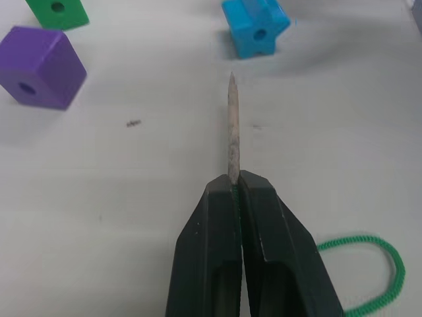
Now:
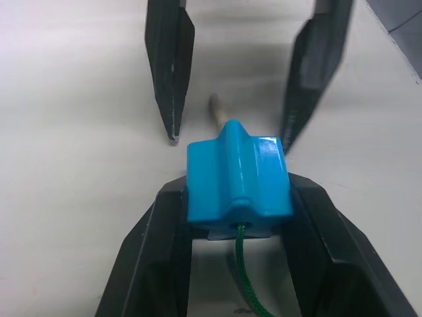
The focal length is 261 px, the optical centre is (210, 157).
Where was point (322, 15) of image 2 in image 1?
out of view
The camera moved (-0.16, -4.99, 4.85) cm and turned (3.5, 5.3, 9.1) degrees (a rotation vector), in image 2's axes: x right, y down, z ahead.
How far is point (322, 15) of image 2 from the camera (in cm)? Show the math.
Same point in image 1: out of view, so can't triangulate
Depth by eye ≈ 9.0 cm
